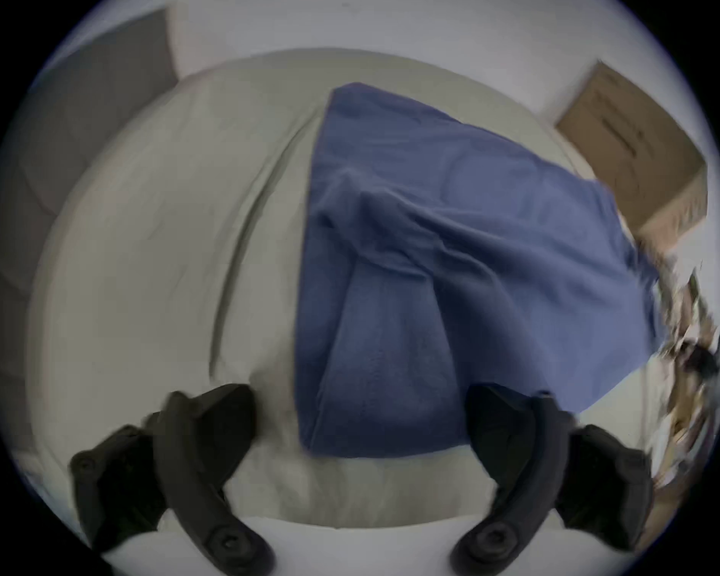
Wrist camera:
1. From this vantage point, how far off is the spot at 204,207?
4.4 in
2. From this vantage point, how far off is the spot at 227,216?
4.5 in
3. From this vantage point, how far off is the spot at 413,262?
4.5 in
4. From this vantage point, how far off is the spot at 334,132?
5.8 in
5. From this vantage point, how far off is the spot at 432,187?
5.4 in
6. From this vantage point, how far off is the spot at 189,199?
4.4 in
